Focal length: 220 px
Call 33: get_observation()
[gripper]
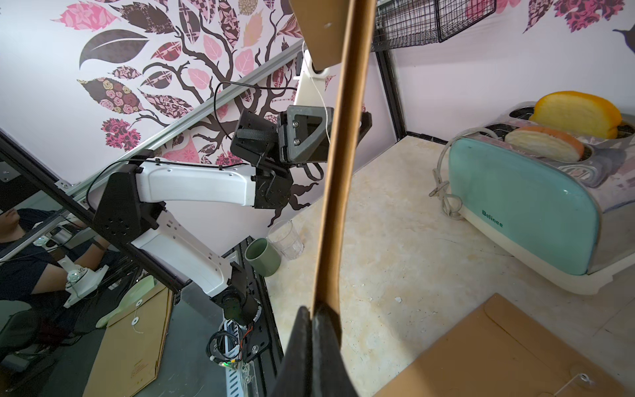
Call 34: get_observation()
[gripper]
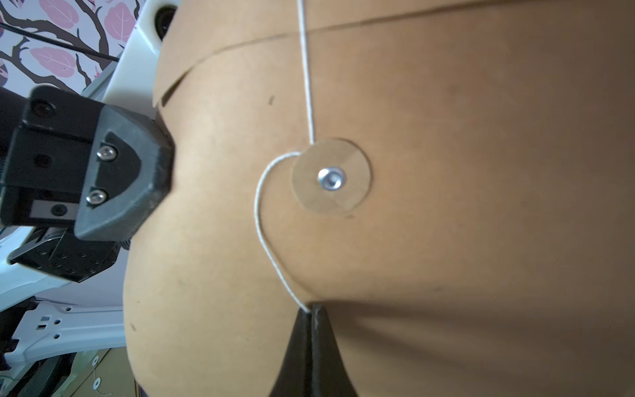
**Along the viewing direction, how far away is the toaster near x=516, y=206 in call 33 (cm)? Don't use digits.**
Thirty-seven centimetres.

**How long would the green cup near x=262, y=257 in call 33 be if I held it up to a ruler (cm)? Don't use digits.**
Eleven centimetres.

